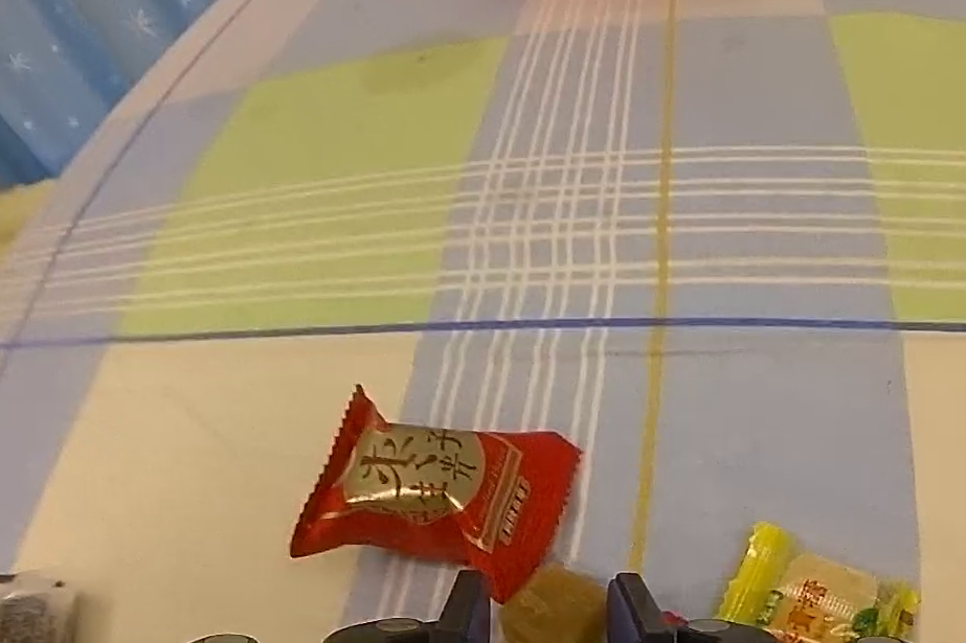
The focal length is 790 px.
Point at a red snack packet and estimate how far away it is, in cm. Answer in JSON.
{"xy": [480, 500], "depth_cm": 18.4}
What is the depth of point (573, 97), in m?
0.301
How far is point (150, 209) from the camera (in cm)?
33.9
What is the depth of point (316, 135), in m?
0.334
